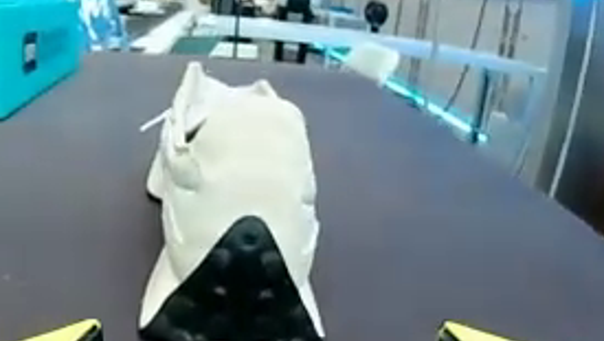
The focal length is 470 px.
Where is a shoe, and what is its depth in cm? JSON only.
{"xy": [229, 199], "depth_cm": 18.5}
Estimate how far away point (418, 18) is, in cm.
484.0
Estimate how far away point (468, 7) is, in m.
4.08
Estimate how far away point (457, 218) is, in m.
0.40
